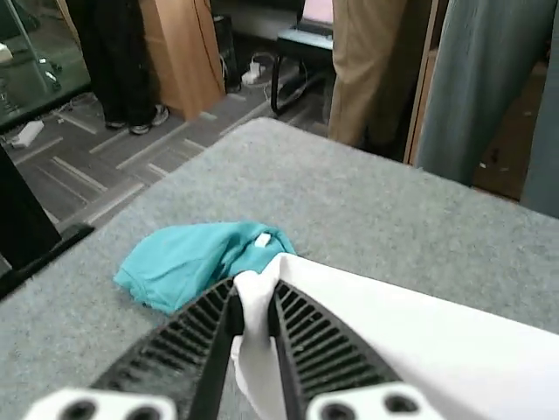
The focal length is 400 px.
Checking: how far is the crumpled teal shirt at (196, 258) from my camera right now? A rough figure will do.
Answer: 0.4 m.
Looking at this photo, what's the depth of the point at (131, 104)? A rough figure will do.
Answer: 2.0 m.
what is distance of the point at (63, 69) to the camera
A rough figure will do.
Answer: 2.2 m.
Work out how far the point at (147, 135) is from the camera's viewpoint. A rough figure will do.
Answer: 2.0 m.
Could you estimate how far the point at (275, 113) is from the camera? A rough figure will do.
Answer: 2.1 m.
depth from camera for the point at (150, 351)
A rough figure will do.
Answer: 0.1 m.
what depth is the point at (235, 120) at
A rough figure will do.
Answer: 2.0 m.
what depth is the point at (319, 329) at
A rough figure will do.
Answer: 0.1 m.
